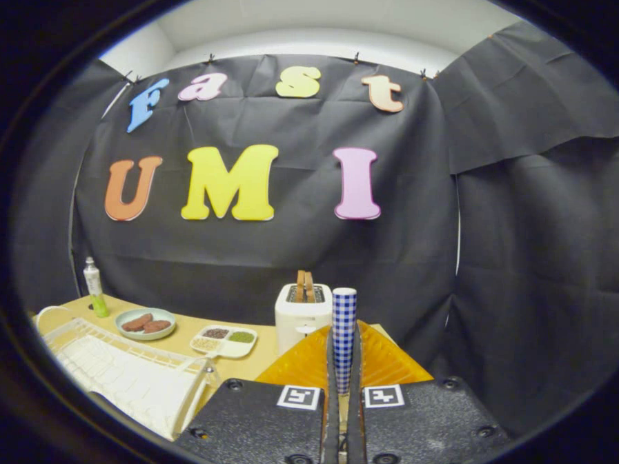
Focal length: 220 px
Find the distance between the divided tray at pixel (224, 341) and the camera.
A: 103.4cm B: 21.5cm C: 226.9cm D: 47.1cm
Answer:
D
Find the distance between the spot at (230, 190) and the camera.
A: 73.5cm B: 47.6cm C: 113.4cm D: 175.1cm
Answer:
A
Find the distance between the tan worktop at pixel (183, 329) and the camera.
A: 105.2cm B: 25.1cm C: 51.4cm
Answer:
C
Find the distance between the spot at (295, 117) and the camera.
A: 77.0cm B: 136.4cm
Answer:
A
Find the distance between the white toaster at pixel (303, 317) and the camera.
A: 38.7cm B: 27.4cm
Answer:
A
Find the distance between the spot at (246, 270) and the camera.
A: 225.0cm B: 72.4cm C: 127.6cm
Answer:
B
